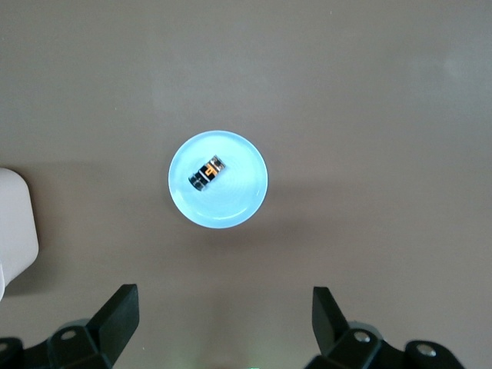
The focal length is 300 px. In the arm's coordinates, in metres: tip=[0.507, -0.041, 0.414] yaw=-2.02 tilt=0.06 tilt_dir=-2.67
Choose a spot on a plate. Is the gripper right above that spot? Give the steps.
Plate: pixel (231, 216)
Spot straight below the gripper: (229, 183)
Offset right in the picture ≈ 0.001 m
Offset up in the picture ≈ -0.065 m
Picture right, in the arm's axes = (cos(yaw), sin(yaw)) = (cos(-2.02), sin(-2.02)) = (-0.434, -0.901)
Picture up, in the arm's axes = (-sin(yaw), cos(yaw)) = (0.901, -0.434)
Move = offset right × picture right + offset up × picture up = 0.001 × (-0.434, -0.901) + (-0.065) × (0.901, -0.434) = (-0.059, 0.027) m
Goal = tip + move = (0.507, -0.041) + (-0.059, 0.027) = (0.448, -0.014) m
Length of the move = √((-0.059)² + 0.027²) = 0.065 m
Lined up (within 0.02 m)? 0.065 ≥ 0.02, so no
